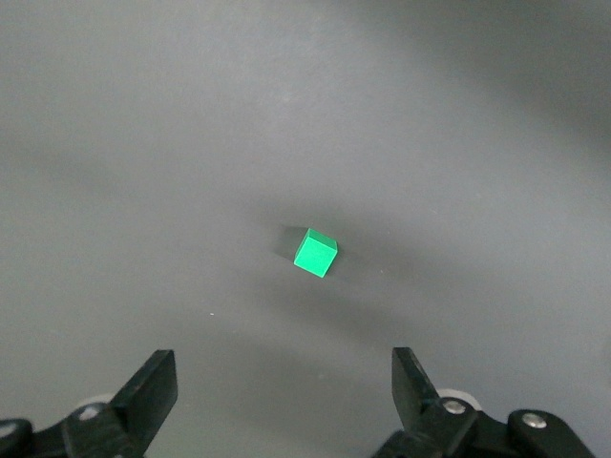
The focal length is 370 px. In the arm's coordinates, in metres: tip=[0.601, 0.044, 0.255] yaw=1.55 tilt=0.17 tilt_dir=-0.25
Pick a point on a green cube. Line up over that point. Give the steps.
Green cube: pixel (317, 252)
Where the gripper would land: (307, 233)
Error right in the picture ≈ 0.010 m
Error up in the picture ≈ -0.018 m
Picture right, in the arm's axes = (cos(yaw), sin(yaw)) = (cos(1.55), sin(1.55)) = (0.021, 1.000)
Picture up, in the arm's axes = (-sin(yaw), cos(yaw)) = (-1.000, 0.021)
Move = error right * picture right + error up * picture up = 0.010 * (0.021, 1.000) + (-0.018) * (-1.000, 0.021) = (0.018, 0.010) m
New position = tip + move = (0.601, 0.044) + (0.018, 0.010) = (0.619, 0.054) m
Distance to move = sqrt(0.018^2 + 0.010^2) = 0.021 m
Already lined up (within 0.02 m)? 0.021 >= 0.02, so no
